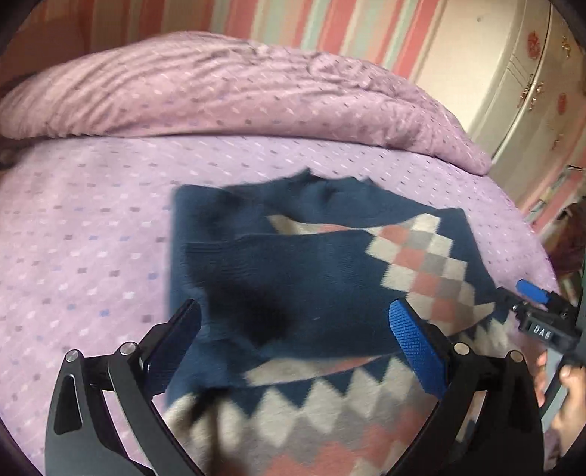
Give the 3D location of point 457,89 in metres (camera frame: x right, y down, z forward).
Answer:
(0.924, -0.832, 0.837)

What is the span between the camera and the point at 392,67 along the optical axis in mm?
1090

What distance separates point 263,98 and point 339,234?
0.310m

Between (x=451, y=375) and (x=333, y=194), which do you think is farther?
(x=333, y=194)

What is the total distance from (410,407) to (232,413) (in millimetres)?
176

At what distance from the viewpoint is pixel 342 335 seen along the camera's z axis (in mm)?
190

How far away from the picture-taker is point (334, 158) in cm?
43.2

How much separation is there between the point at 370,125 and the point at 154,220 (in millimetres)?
481

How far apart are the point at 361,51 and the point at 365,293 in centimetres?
146.1

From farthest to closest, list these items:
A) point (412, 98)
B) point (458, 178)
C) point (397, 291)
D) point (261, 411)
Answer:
point (412, 98) → point (458, 178) → point (397, 291) → point (261, 411)

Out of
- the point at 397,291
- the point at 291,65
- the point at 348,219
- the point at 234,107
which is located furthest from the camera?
the point at 291,65

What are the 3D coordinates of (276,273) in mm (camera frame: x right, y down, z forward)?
(-16, 33, 213)

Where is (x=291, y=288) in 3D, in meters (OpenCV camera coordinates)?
(-0.001, 0.047, 0.210)

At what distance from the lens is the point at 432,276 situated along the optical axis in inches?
10.27

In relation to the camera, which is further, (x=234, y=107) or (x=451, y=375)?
(x=234, y=107)

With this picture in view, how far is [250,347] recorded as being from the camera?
16.1cm

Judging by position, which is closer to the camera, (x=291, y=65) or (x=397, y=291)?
(x=397, y=291)

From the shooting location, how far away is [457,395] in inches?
1.66

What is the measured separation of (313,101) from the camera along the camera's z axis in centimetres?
41.8

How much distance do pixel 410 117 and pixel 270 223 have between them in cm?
52.7

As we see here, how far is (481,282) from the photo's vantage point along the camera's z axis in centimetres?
27.0

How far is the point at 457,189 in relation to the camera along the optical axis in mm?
511

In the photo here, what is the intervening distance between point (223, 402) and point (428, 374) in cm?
15.7
